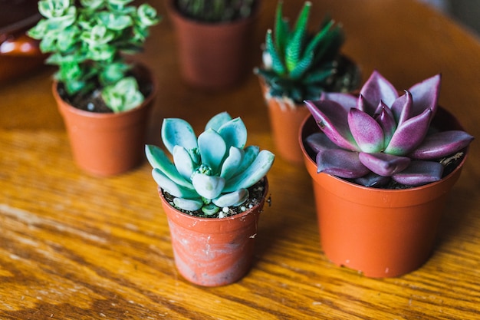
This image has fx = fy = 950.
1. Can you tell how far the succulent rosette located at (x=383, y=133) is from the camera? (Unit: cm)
47.4 cm
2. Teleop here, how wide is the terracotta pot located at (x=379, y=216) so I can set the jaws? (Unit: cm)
9.3 cm
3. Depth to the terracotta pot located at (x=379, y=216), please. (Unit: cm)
48.2 cm
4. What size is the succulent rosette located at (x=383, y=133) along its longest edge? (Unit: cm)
8.3 cm
